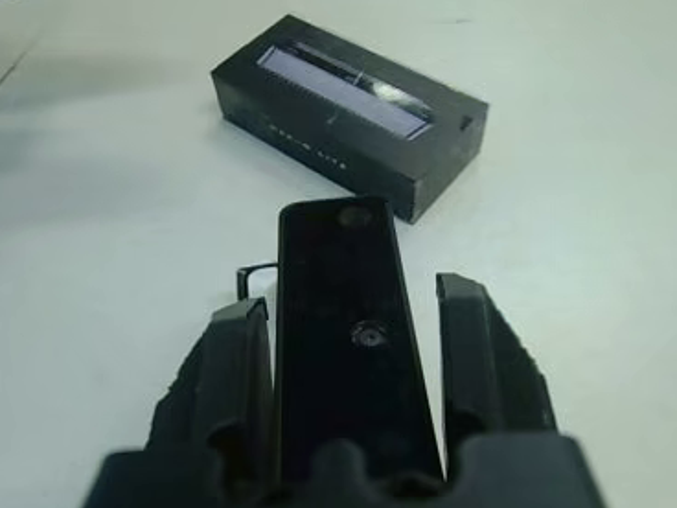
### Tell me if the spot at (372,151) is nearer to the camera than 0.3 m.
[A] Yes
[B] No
[A]

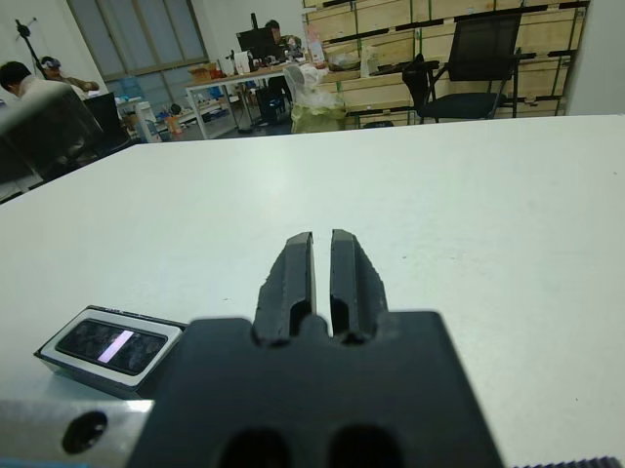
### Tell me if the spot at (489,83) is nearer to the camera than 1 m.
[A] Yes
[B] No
[B]

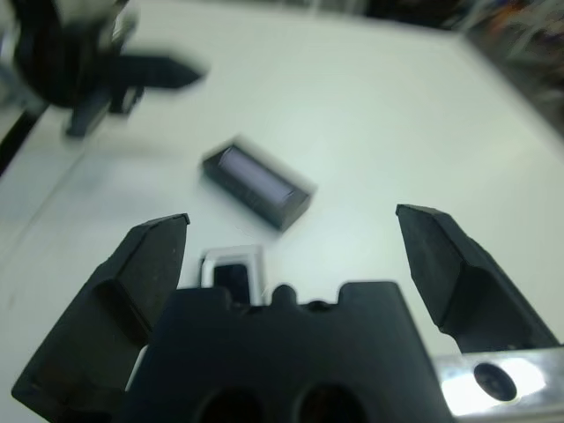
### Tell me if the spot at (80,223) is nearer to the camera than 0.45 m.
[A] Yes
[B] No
[A]

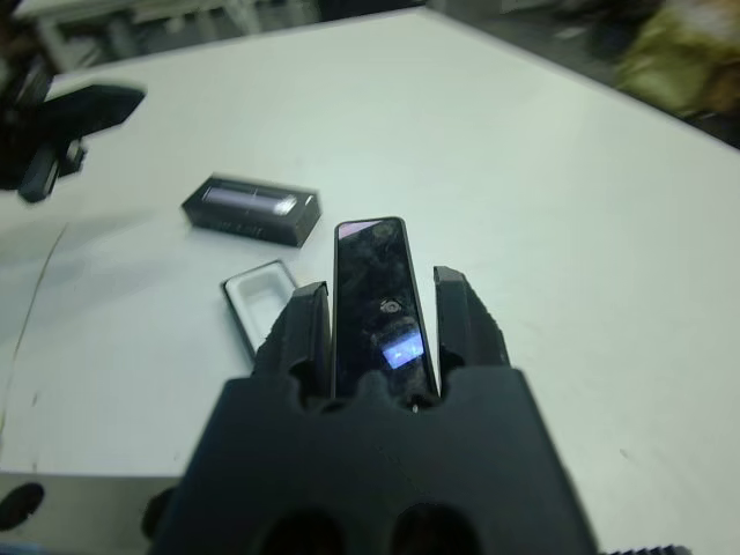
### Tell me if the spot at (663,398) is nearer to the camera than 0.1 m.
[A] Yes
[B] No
[B]

